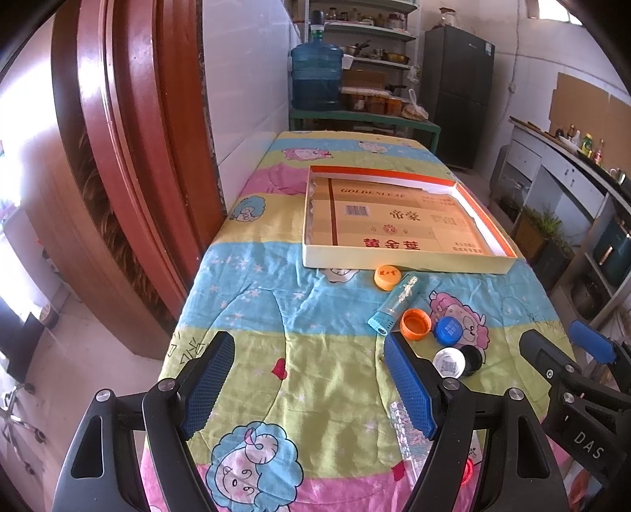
| the turquoise lighter located at x=392, y=304 camera depth | 0.227 meters. |
| the black cap located at x=473, y=360 camera distance | 0.180 meters. |
| Euclidean distance the yellow-orange cap located at x=387, y=277 to the upturned orange cap located at x=415, y=323 | 0.059 meters. |
| farthest of the shallow cardboard tray located at x=410, y=263 and the white cap located at x=448, y=362 | The shallow cardboard tray. |
| the upturned orange cap located at x=415, y=323 depth | 0.220 meters. |
